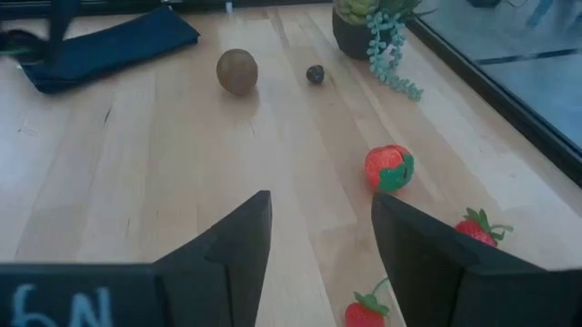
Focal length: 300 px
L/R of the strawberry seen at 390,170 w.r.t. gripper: right
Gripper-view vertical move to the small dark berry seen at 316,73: up
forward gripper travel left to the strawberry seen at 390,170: 14.9 cm
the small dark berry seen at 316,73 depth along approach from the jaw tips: 31.4 cm
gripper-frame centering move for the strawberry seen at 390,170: right: 7.8 cm; down: 4.2 cm
